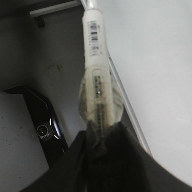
[request] Out of the marker @ (94, 52) and the board @ (174, 60), which one is the farther away?
[reply] The board.
[request] Tell me how far into the scene the point at (143, 78) sits, measured from the camera.
[reply] 378 millimeters.
[request] How far off is the point at (170, 53) from the marker @ (94, 52)?
[reply] 245 millimeters.
